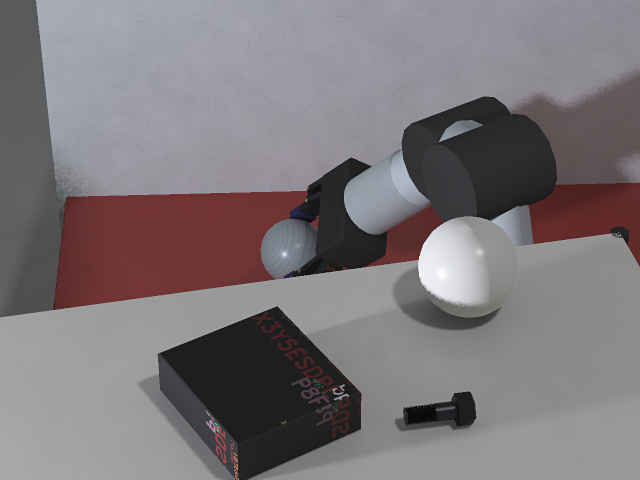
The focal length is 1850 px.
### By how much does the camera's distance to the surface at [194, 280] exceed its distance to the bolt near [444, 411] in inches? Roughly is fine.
~43 inches

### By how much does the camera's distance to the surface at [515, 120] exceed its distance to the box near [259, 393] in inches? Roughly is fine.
~22 inches

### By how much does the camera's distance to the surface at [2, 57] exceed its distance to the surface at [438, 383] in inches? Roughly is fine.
~112 inches

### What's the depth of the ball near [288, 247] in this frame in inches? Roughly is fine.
~73 inches

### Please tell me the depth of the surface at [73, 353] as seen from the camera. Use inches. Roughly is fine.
~40 inches

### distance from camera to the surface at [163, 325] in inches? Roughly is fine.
~41 inches

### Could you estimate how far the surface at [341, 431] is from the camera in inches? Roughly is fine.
~38 inches

